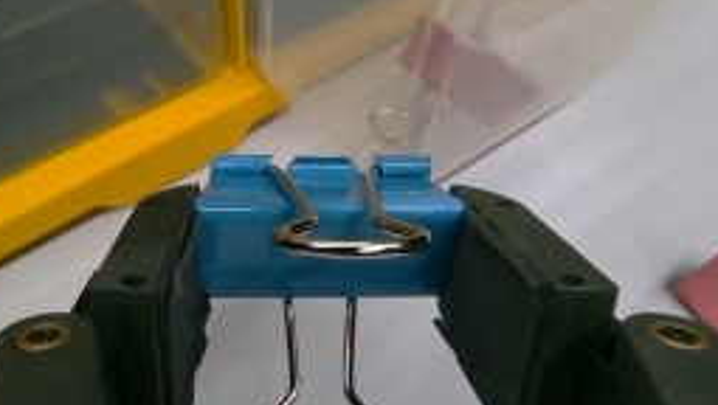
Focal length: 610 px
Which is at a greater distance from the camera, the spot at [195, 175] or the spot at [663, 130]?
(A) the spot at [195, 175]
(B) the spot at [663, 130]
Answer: B
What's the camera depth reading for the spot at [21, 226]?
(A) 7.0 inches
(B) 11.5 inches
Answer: A
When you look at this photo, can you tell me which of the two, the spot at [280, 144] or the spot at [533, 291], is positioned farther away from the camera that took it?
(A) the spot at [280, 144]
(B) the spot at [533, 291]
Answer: A
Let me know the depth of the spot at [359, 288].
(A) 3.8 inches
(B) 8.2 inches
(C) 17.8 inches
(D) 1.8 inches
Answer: A
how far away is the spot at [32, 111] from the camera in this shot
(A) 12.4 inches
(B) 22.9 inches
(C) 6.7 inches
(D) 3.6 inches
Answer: C
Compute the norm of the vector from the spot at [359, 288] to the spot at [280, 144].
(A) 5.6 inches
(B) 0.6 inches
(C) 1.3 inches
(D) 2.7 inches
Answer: A
